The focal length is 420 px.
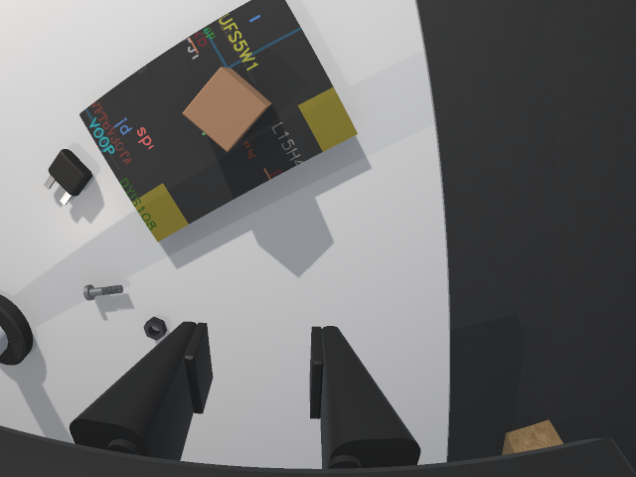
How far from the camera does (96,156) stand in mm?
325

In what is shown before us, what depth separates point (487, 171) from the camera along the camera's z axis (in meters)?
1.147

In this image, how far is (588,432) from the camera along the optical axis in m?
1.625

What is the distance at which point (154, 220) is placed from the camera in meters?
0.333

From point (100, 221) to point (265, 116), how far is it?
17.9 cm

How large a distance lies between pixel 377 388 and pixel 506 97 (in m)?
1.200

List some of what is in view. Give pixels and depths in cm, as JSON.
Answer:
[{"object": "block", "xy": [227, 107], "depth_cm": 26.4}, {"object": "book", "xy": [184, 156], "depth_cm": 31.5}, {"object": "nut", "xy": [153, 332], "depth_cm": 38.6}, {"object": "charger", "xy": [69, 174], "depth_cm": 31.3}, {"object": "bolt", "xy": [98, 291], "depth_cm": 36.0}]

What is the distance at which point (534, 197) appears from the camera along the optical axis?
1179 mm

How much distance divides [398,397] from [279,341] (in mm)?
148

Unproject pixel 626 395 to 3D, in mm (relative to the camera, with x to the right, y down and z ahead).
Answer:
(1487, 745, 1550)

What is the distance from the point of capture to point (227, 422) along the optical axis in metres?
0.438

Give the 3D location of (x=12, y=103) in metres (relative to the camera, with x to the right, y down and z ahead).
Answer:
(-0.279, -0.124, 0.301)

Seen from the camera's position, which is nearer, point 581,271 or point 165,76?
point 165,76

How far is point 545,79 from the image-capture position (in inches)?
41.25

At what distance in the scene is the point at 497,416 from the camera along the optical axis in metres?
1.516

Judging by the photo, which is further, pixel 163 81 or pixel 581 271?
pixel 581 271

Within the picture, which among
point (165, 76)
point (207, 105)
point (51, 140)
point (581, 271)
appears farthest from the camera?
point (581, 271)
